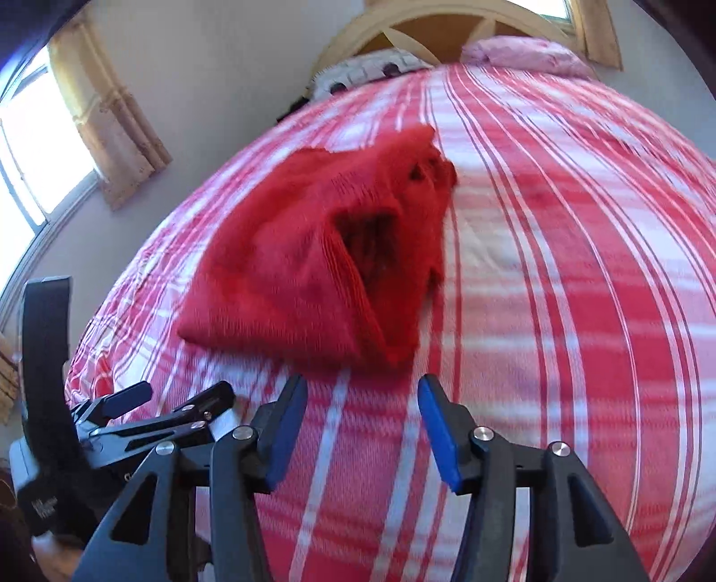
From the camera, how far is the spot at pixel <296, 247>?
5.8 inches
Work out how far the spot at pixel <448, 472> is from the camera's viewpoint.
2.7 inches
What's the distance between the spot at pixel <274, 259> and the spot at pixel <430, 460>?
5.3 inches
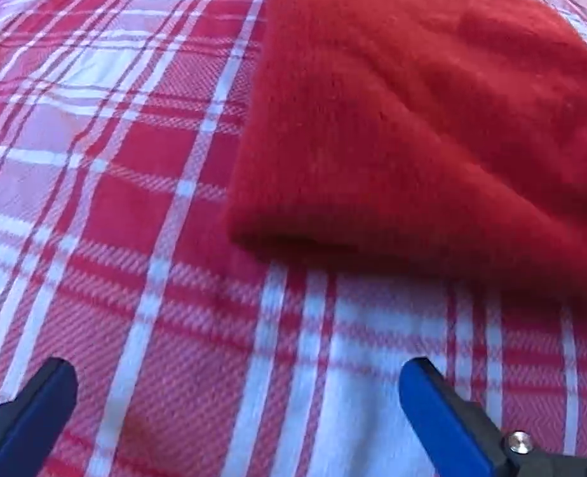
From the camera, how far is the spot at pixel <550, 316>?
4.8 inches
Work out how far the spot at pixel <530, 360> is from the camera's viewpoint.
4.4 inches
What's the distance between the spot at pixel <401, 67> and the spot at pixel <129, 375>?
5.2 inches
